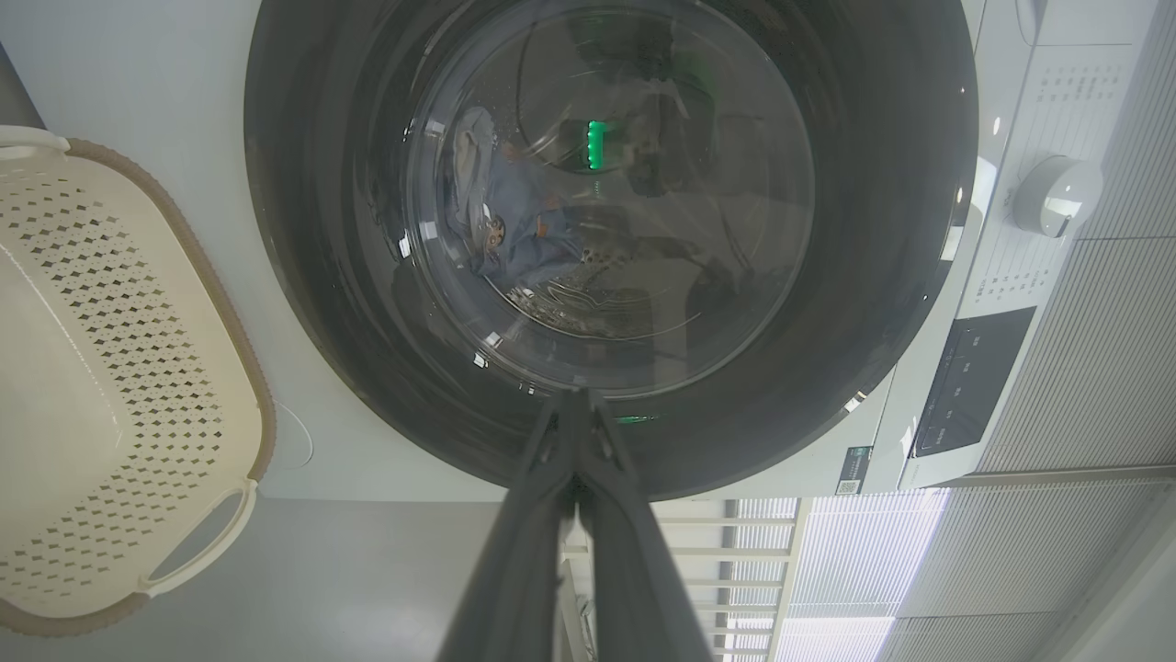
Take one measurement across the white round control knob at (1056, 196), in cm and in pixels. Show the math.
True size ≈ 5.2 cm
Edges: (1045, 234), (1068, 157)
Size in pixels = √((1068 − 1045)² + (234 − 157)²) = 80 px
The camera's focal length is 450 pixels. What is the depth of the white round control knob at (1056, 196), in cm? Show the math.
Depth = focal length × true size ÷ size in pixels = 450 × 5.2 ÷ 80 = 29.2 cm
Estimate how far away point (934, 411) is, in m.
0.404
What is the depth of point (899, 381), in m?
0.384
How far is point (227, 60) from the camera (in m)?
0.292
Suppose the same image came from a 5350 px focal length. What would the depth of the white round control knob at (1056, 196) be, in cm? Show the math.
Depth = focal length × true size ÷ size in pixels = 5350 × 5.2 ÷ 80 = 347.8 cm
